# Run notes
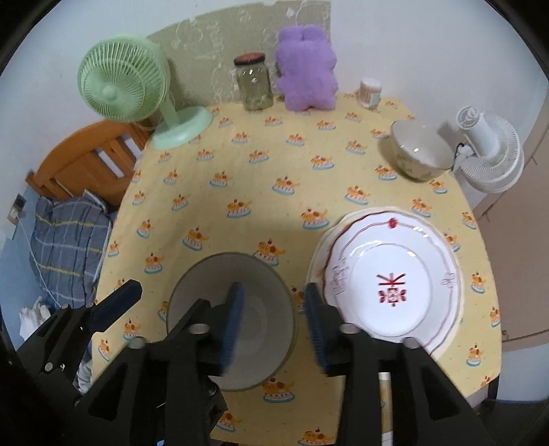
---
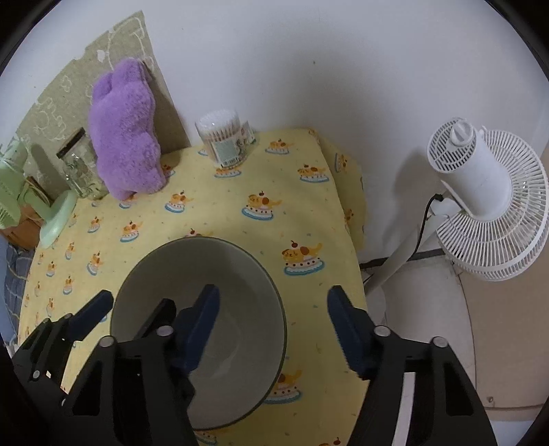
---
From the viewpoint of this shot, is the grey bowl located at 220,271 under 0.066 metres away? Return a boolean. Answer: False
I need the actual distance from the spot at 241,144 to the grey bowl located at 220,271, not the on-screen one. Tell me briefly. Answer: About 0.191 metres, straight-line.
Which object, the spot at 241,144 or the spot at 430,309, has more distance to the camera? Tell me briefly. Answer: I'd go with the spot at 430,309.
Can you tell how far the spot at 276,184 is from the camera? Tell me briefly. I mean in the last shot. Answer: 0.249 metres or so.
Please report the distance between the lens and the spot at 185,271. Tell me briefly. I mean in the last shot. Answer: About 0.142 metres.
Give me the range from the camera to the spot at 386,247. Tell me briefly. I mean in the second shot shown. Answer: Around 0.676 metres.
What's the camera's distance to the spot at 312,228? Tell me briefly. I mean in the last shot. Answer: Approximately 0.210 metres.
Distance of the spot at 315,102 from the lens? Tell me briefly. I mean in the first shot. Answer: It's about 0.399 metres away.
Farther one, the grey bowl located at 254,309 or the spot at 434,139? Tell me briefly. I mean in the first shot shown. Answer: The spot at 434,139 is deeper.
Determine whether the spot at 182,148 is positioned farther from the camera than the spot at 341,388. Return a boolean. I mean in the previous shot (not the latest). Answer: True
